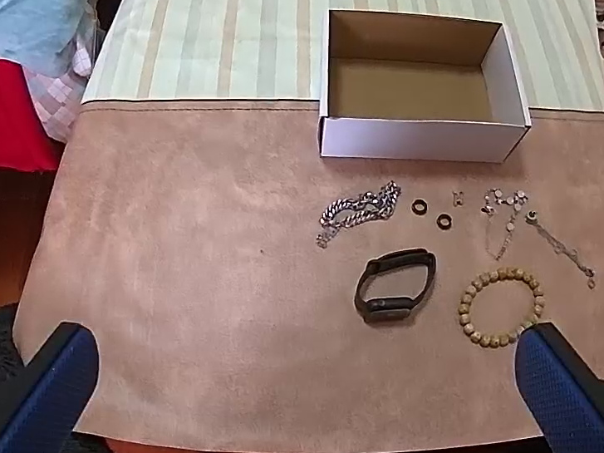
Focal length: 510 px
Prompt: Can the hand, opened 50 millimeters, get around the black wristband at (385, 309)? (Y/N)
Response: N

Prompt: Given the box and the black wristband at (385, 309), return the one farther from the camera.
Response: box

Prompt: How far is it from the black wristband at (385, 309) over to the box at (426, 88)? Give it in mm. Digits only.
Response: 229

